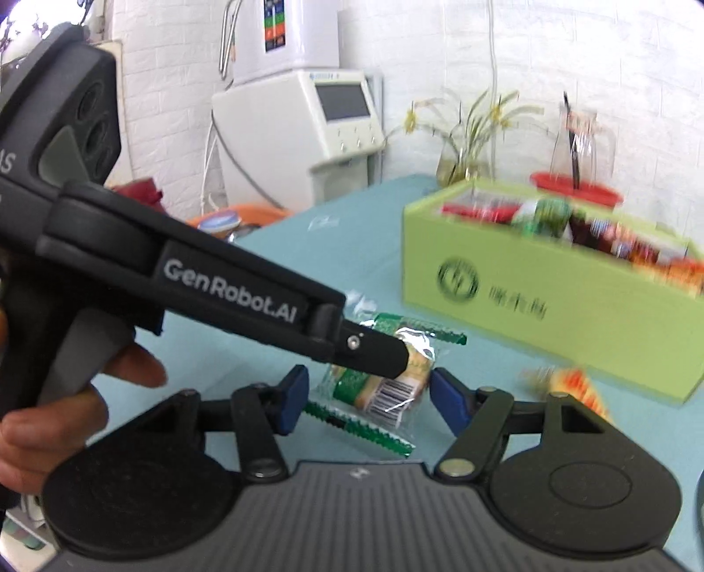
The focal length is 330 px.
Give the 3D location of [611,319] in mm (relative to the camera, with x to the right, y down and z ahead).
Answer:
(171, 18, 178)

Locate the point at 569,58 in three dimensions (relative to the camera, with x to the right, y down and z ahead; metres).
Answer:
(0.414, -0.471, 0.430)

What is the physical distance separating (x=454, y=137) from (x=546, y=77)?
0.26m

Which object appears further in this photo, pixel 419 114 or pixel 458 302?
pixel 419 114

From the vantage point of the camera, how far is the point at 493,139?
2.066 ft

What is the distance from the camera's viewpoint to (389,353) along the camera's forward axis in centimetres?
11.5

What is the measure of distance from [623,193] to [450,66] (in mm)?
470

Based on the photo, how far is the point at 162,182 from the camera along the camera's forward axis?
84.0 centimetres

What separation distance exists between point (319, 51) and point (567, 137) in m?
0.57

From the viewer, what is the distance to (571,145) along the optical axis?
468mm

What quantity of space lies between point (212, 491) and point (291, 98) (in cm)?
74.0

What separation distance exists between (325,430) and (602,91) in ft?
2.40

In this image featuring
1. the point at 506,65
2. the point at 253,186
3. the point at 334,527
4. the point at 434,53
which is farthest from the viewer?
the point at 253,186

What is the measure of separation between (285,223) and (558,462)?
0.50 metres

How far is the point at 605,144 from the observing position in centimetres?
42.0

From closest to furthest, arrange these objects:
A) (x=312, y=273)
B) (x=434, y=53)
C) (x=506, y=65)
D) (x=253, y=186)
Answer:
(x=312, y=273)
(x=506, y=65)
(x=434, y=53)
(x=253, y=186)

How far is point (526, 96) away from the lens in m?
0.53

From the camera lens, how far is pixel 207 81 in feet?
2.64

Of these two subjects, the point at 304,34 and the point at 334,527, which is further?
the point at 304,34

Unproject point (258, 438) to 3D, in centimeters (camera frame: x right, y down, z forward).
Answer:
(-2.3, 3.3, 6.6)

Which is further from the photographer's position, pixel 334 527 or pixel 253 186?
pixel 253 186

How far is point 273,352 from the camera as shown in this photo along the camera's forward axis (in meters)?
0.25

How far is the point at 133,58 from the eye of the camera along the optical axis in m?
0.58
